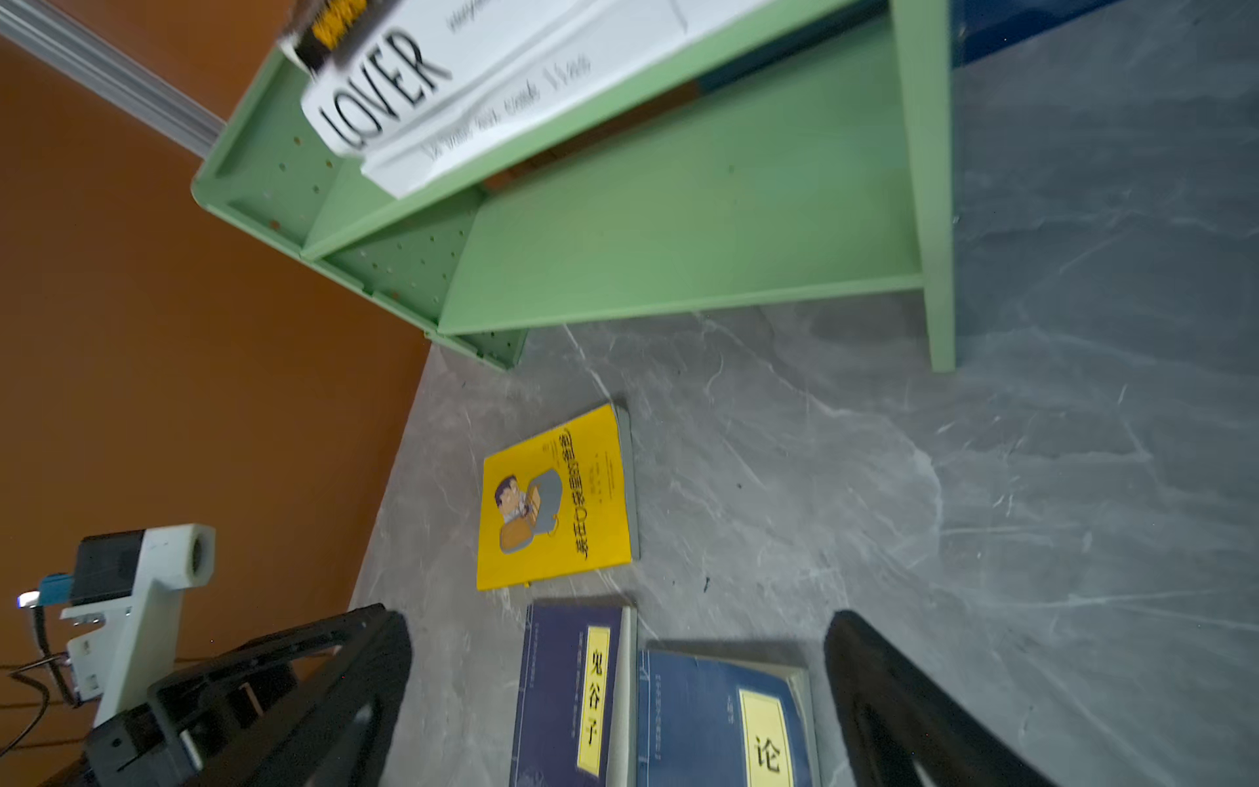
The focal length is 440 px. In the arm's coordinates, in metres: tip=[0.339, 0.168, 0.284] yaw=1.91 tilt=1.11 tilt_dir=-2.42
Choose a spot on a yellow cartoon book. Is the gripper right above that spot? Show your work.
Yellow cartoon book: at (557, 484)
Where the gripper would land: (860, 639)
Gap right in the picture: about -0.259 m
Gap up in the picture: about 0.139 m
Picture right, in the arm's axes = (cos(yaw), sin(yaw)) = (cos(1.91), sin(1.91)) = (-0.333, 0.943)
Picture up, in the arm's axes = (-sin(yaw), cos(yaw)) = (-0.943, -0.333)
Move = gap right * picture right + gap up * picture up = -0.259 * (-0.333, 0.943) + 0.139 * (-0.943, -0.333) = (-0.045, -0.291) m
New position = tip + move = (0.339, 0.168) + (-0.045, -0.291) = (0.294, -0.123) m
Length of the move = sqrt((-0.045)^2 + (-0.291)^2) = 0.294 m
Lined up (within 0.02 m)? 0.294 >= 0.02, so no
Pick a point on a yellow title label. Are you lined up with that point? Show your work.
Yellow title label: at (597, 698)
Where the gripper would land: (860, 639)
Gap right in the picture: about -0.203 m
Gap up in the picture: about -0.038 m
Picture right, in the arm's axes = (cos(yaw), sin(yaw)) = (cos(1.91), sin(1.91)) = (-0.333, 0.943)
Picture up, in the arm's axes = (-sin(yaw), cos(yaw)) = (-0.943, -0.333)
Move = gap right * picture right + gap up * picture up = -0.203 * (-0.333, 0.943) + (-0.038) * (-0.943, -0.333) = (0.103, -0.179) m
New position = tip + move = (0.339, 0.168) + (0.103, -0.179) = (0.442, -0.011) m
Length of the move = sqrt(0.103^2 + (-0.179)^2) = 0.207 m
Lined up (within 0.02 m)? 0.207 >= 0.02, so no
